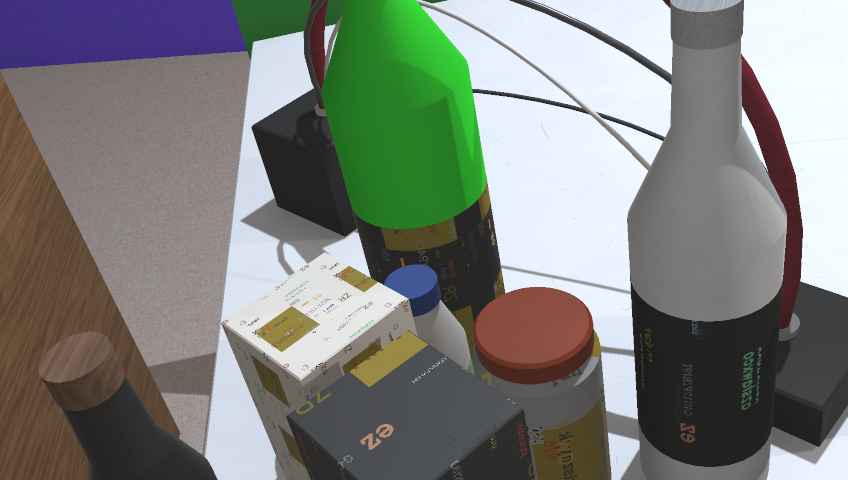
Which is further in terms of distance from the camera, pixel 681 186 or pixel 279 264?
pixel 279 264

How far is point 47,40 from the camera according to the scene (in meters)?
3.22

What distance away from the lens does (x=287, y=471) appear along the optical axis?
50.2 cm

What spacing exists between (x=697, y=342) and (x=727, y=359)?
1.9cm

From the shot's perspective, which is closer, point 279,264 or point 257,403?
point 257,403

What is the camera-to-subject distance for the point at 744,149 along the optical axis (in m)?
0.41

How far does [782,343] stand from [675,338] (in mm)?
157

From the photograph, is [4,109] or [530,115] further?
[4,109]

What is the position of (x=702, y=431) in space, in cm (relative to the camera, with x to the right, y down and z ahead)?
(15.1, 10.4, 49.0)

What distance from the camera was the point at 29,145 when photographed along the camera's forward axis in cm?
128.1

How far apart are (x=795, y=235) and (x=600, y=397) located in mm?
153

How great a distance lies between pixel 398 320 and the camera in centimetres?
43.3

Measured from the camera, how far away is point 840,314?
1.928 ft

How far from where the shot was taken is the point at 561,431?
1.592ft

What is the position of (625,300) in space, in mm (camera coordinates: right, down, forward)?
(153, 46, 686)

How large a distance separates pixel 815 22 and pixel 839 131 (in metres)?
0.23

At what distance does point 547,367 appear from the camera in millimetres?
460

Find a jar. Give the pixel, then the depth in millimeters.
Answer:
(548,378), 465 millimeters
